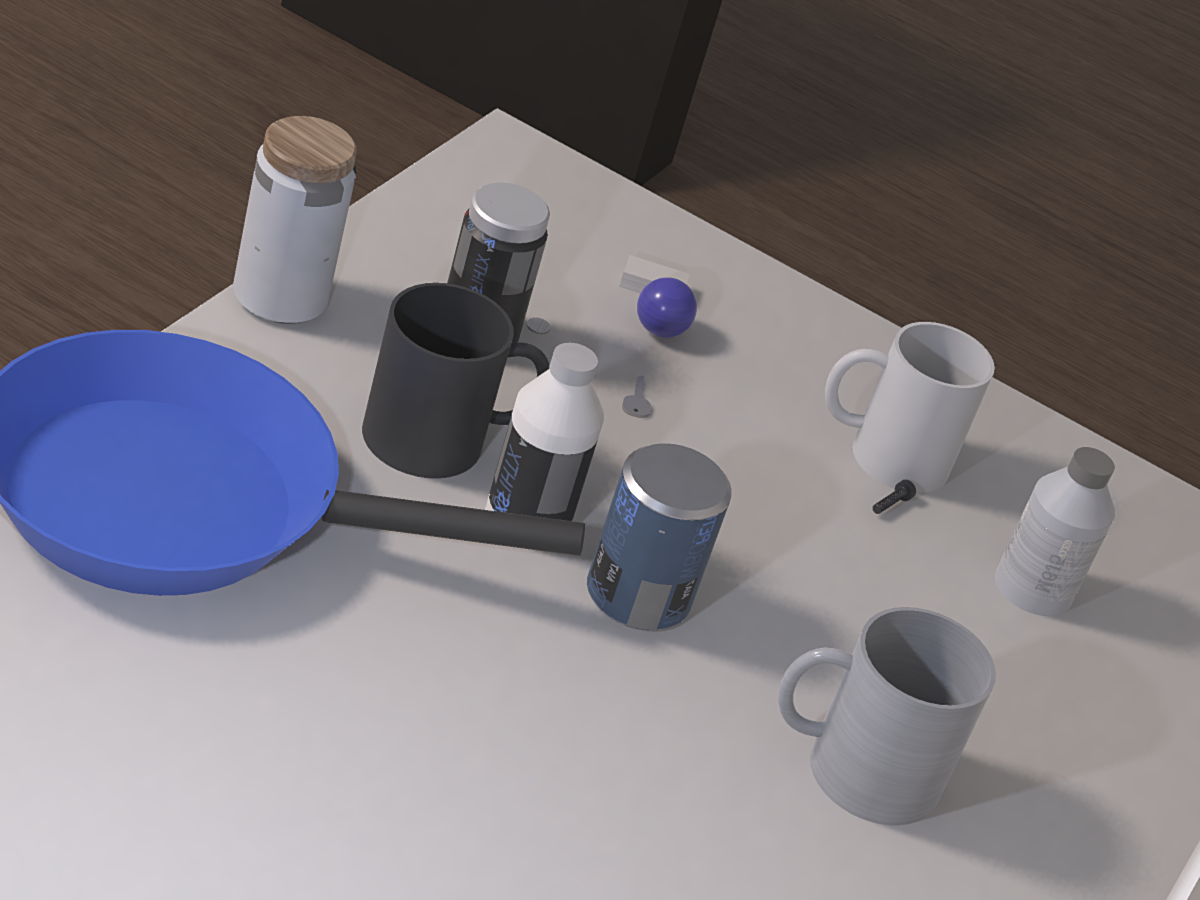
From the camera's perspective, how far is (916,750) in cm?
156.3

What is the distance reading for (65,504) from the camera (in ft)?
5.392

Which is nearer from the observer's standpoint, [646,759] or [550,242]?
[646,759]

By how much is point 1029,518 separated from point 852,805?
0.941ft

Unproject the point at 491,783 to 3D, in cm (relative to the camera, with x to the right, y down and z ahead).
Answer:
(-6.7, 20.6, 155.2)

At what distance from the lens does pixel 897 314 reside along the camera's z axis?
10.421 ft

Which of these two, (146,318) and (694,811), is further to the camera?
(146,318)

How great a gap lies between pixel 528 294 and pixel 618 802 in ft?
1.471

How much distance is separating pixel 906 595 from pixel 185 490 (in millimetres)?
512

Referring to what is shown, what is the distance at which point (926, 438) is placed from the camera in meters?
1.845

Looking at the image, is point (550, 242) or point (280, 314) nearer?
point (280, 314)

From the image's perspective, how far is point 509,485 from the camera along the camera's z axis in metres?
1.702

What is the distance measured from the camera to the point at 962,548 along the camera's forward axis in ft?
6.044

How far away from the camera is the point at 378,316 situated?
6.187 feet

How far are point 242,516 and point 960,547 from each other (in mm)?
531

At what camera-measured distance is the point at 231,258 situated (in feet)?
9.612

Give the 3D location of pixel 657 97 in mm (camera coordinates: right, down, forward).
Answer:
(72, -441, 3138)
